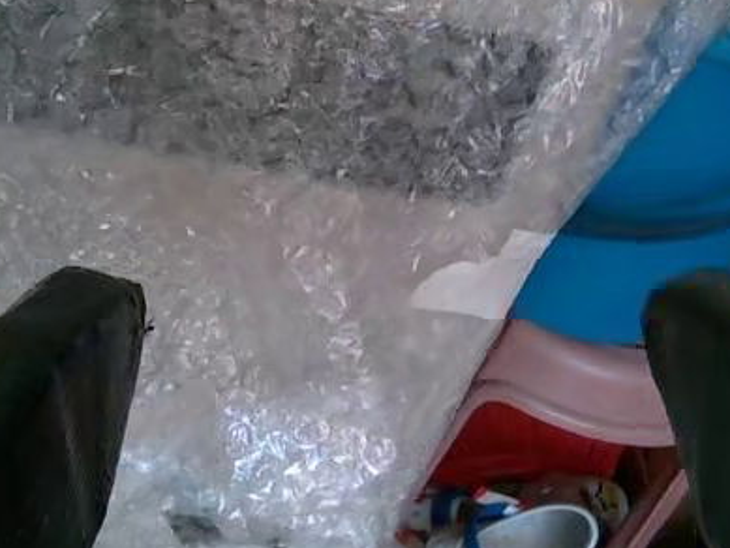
Would the spot at 162,258 be farther from the viewpoint than the spot at 228,23? Write 1 for yes and 0 for no. 1
Of the two, the spot at 410,81 and the spot at 218,350, which is closest to the camera? Going with the spot at 410,81.
Compute the depth of the spot at 648,329 in camera coordinates. 10.7 centimetres or so.
Work out how far the spot at 162,258 is from the spot at 410,81. They're about 8.2 centimetres apart.
Would you say the spot at 479,171 sits under 10 centimetres away from the camera? Write 1 for yes and 0 for no. 0
